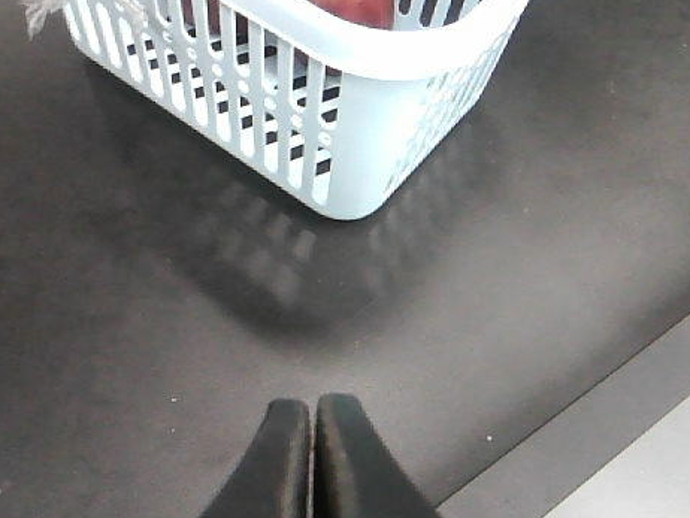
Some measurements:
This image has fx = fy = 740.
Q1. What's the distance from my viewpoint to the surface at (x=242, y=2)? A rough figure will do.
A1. 29 cm

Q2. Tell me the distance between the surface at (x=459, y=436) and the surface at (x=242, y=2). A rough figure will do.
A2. 22 cm

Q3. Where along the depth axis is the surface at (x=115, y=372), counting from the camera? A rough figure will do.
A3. 35 cm

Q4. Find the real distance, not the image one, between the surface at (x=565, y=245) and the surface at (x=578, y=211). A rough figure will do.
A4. 3 cm

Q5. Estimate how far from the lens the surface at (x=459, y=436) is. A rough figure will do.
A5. 35 cm

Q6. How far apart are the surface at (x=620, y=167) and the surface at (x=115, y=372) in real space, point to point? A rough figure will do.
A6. 31 cm

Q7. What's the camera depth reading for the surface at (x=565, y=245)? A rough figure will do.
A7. 42 cm

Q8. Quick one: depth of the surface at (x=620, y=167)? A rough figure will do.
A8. 45 cm

